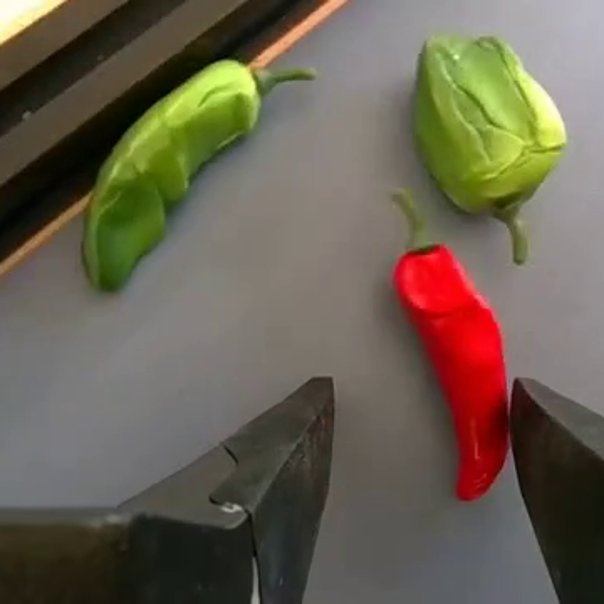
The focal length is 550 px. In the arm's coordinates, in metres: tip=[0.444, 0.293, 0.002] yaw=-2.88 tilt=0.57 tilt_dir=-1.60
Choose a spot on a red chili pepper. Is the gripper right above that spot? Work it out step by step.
Red chili pepper: at (452, 364)
Spot straight below the gripper: (419, 402)
Error right in the image ≈ 0.005 m
Error up in the image ≈ 0.008 m
Image right, in the arm's axes = (cos(yaw), sin(yaw)) = (cos(-2.88), sin(-2.88)) = (-0.966, -0.259)
Image up, in the arm's axes = (-sin(yaw), cos(yaw)) = (0.259, -0.966)
Move = error right · image right + error up · image up = 0.005 · (-0.966, -0.259) + 0.008 · (0.259, -0.966) = (-0.003, -0.009) m
Target = tip + move = (0.444, 0.293) + (-0.003, -0.009) = (0.441, 0.284) m
Length of the move = √((-0.003)² + (-0.009)²) = 0.009 m
Lined up (within 0.02 m)? 0.009 < 0.02, so yes
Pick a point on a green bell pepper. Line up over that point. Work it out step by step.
Green bell pepper: at (487, 124)
Spot straight below the gripper: (419, 402)
Error right in the image ≈ 0.011 m
Error up in the image ≈ 0.055 m
Image right, in the arm's axes = (cos(yaw), sin(yaw)) = (cos(-2.88), sin(-2.88)) = (-0.966, -0.259)
Image up, in the arm's axes = (-sin(yaw), cos(yaw)) = (0.259, -0.966)
Move = error right · image right + error up · image up = 0.011 · (-0.966, -0.259) + 0.055 · (0.259, -0.966) = (0.004, -0.056) m
Target = tip + move = (0.444, 0.293) + (0.004, -0.056) = (0.448, 0.237) m
Length of the move = √(0.004² + (-0.056)²) = 0.056 m
Lined up before the move (within 0.02 m)? 0.056 ≥ 0.02, so no
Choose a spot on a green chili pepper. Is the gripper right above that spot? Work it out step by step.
Green chili pepper: at (158, 163)
Spot straight below the gripper: (419, 402)
Error right in the image ≈ -0.053 m
Error up in the image ≈ 0.043 m
Image right, in the arm's axes = (cos(yaw), sin(yaw)) = (cos(-2.88), sin(-2.88)) = (-0.966, -0.259)
Image up, in the arm's axes = (-sin(yaw), cos(yaw)) = (0.259, -0.966)
Move = error right · image right + error up · image up = -0.053 · (-0.966, -0.259) + 0.043 · (0.259, -0.966) = (0.062, -0.028) m
Target = tip + move = (0.444, 0.293) + (0.062, -0.028) = (0.506, 0.265) m
Length of the move = √(0.062² + (-0.028)²) = 0.068 m
Lined up (within 0.02 m)? 0.068 ≥ 0.02, so no
